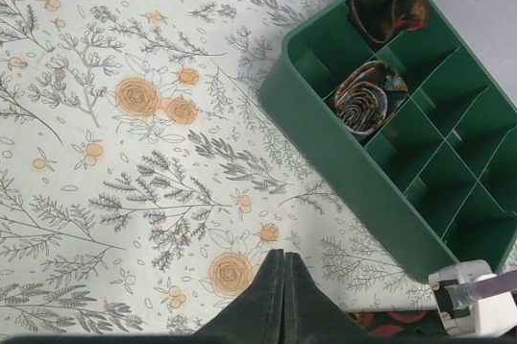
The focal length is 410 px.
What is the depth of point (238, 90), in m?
0.42
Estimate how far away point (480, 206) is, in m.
0.47
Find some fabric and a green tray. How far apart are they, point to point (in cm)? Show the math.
Fabric: pixel (388, 7), depth ≈ 42.1 cm
Green tray: pixel (439, 182), depth ≈ 48.4 cm
Difference in the image plane ≈ 19.0 cm
Depth difference = 48.4 − 42.1 = 6.3 cm
Total distance = √(difference in the image plane² + depth difference²) = √(19.0² + 6.3²) = 20.0 cm
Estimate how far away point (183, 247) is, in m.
0.36
